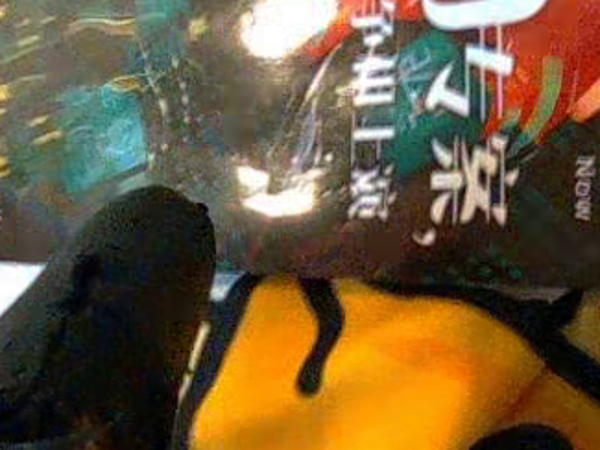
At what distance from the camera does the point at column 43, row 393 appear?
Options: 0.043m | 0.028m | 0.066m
0.066m
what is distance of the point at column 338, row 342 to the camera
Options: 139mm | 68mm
139mm
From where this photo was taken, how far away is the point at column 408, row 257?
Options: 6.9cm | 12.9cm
12.9cm
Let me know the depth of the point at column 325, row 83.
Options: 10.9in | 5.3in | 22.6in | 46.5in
5.3in
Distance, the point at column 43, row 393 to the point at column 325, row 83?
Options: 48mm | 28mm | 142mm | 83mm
83mm
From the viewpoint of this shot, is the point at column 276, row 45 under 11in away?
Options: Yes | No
Yes
